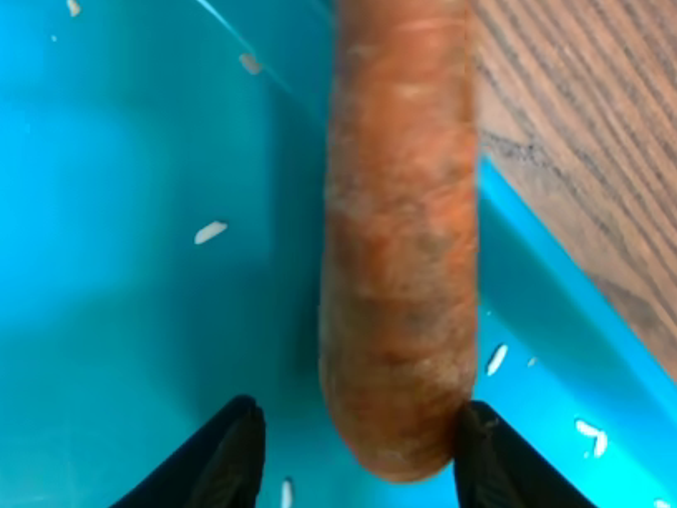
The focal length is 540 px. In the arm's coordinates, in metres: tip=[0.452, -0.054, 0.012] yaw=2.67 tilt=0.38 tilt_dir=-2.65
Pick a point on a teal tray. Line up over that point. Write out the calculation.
Teal tray: pixel (25, 233)
Spot straight below the gripper: (354, 425)
Offset right in the image ≈ -0.056 m
Offset up in the image ≈ 0.033 m
Image right, in the arm's axes = (cos(yaw), sin(yaw)) = (cos(2.67), sin(2.67)) = (-0.891, 0.454)
Image up, in the arm's axes = (-sin(yaw), cos(yaw)) = (-0.454, -0.891)
Move = offset right × image right + offset up × image up = -0.056 × (-0.891, 0.454) + 0.033 × (-0.454, -0.891) = (0.035, -0.055) m
Target = tip + move = (0.452, -0.054) + (0.035, -0.055) = (0.487, -0.109) m
Length of the move = √(0.035² + (-0.055)²) = 0.065 m
Lined up before moving (within 0.02 m)? 0.065 ≥ 0.02, so no
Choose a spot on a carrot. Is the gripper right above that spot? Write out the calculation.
Carrot: pixel (399, 183)
Spot straight below the gripper: (354, 425)
Offset right in the image ≈ 0.004 m
Offset up in the image ≈ 0.043 m
Image right, in the arm's axes = (cos(yaw), sin(yaw)) = (cos(2.67), sin(2.67)) = (-0.891, 0.454)
Image up, in the arm's axes = (-sin(yaw), cos(yaw)) = (-0.454, -0.891)
Move = offset right × image right + offset up × image up = 0.004 × (-0.891, 0.454) + 0.043 × (-0.454, -0.891) = (-0.023, -0.036) m
Target = tip + move = (0.452, -0.054) + (-0.023, -0.036) = (0.429, -0.090) m
Length of the move = √((-0.023)² + (-0.036)²) = 0.043 m
Lined up (within 0.02 m)? 0.043 ≥ 0.02, so no
